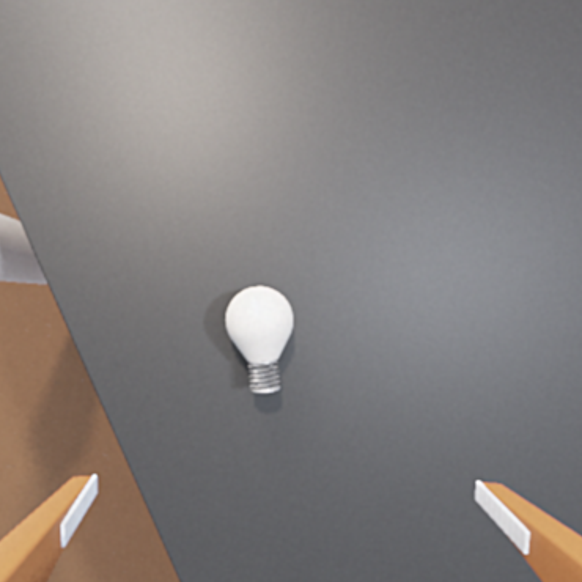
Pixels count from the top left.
1. Any idea how far point column 176, row 249 is from the bulb at column 260, row 332?
0.115m
2. Range to the bulb at column 260, row 332?
0.357m
3. Which of point column 84, row 568 and point column 387, row 43 is at the front, depth-wise?
point column 387, row 43
4. What's the z-distance of point column 145, row 172 from the camera?
0.399m
5. Measure point column 557, row 301 to point column 84, row 568, straight line.
1.329m
